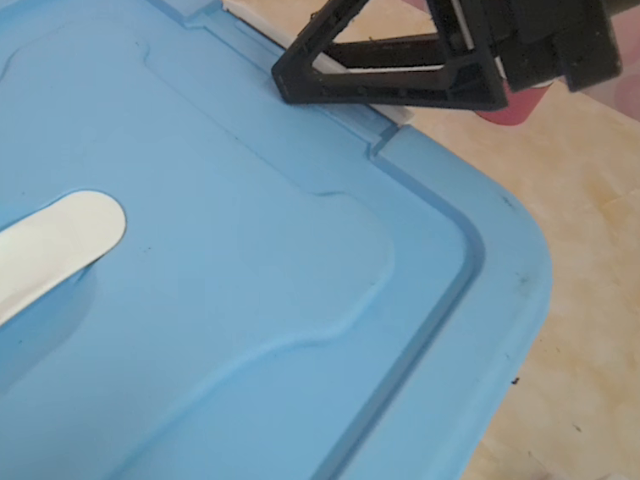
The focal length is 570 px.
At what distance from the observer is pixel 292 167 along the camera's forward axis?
203mm

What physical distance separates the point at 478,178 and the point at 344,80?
0.059 m

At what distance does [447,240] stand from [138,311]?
4.17 inches

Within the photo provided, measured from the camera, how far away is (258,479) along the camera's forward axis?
14.3 centimetres

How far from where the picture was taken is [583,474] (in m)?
0.371

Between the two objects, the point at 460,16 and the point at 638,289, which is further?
the point at 638,289

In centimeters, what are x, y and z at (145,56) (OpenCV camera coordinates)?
(-7.1, -6.9, 21.6)

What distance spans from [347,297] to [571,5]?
0.319 ft

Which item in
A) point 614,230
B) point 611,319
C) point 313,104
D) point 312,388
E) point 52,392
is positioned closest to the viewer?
point 52,392

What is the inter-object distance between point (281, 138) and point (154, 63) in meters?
0.060

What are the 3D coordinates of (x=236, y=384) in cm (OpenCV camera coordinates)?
(-2.4, 3.7, 15.4)

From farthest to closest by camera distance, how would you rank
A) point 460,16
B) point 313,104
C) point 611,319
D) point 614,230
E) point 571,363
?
point 614,230, point 611,319, point 571,363, point 313,104, point 460,16

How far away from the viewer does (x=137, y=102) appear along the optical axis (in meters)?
0.201

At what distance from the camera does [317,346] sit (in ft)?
0.549

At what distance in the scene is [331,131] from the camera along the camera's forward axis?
219 millimetres

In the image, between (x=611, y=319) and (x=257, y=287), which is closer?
(x=257, y=287)

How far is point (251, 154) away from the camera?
7.95 inches

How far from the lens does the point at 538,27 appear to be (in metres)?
0.173

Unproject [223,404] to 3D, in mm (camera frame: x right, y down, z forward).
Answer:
(-27, 41, 150)

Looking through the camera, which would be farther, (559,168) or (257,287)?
(559,168)

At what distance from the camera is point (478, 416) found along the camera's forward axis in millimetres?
167

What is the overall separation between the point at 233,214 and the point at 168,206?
0.070 ft

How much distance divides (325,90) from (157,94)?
2.51 inches
